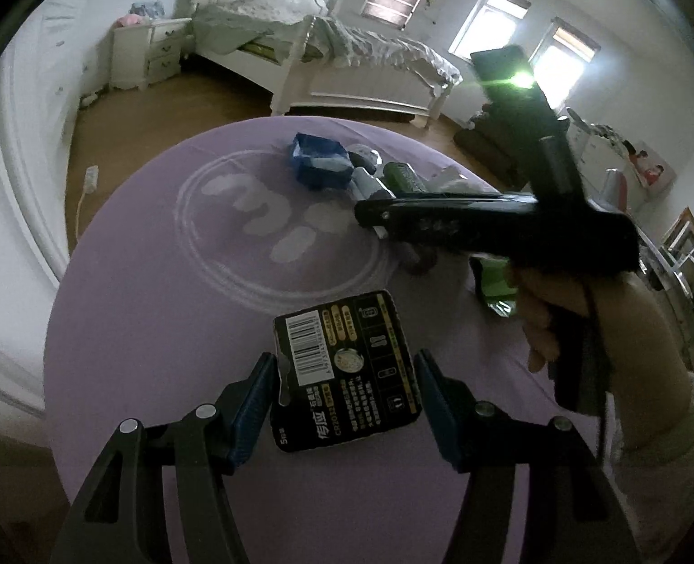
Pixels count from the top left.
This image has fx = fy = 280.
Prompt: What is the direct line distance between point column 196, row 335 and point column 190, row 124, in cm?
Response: 158.7

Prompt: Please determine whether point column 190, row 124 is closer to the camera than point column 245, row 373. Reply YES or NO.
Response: NO

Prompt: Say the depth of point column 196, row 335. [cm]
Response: 11.1

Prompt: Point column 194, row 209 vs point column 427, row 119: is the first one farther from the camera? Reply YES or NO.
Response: NO

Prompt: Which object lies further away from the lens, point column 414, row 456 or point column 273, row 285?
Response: point column 273, row 285

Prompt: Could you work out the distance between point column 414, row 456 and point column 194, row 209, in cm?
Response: 18.8

